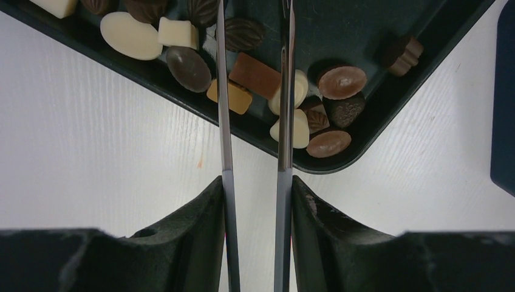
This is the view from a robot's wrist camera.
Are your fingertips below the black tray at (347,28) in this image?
yes
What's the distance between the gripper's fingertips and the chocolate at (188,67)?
9.5 cm
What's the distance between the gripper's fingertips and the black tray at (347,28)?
13.1 cm
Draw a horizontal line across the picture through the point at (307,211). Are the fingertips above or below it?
above
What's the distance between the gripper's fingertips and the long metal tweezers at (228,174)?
2.0 cm
